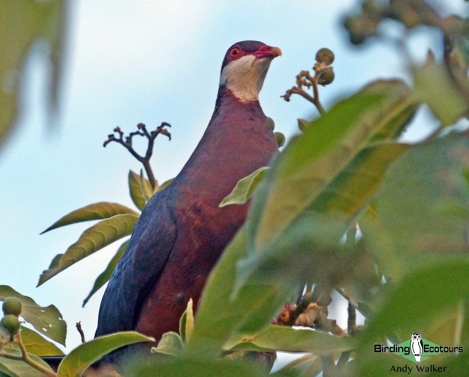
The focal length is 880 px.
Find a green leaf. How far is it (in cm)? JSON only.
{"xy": [323, 226], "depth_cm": 47.6}
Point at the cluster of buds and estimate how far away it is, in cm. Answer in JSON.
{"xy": [314, 79], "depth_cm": 80.1}
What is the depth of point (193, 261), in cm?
97.7
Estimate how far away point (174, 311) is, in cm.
99.9
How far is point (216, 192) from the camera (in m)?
0.974
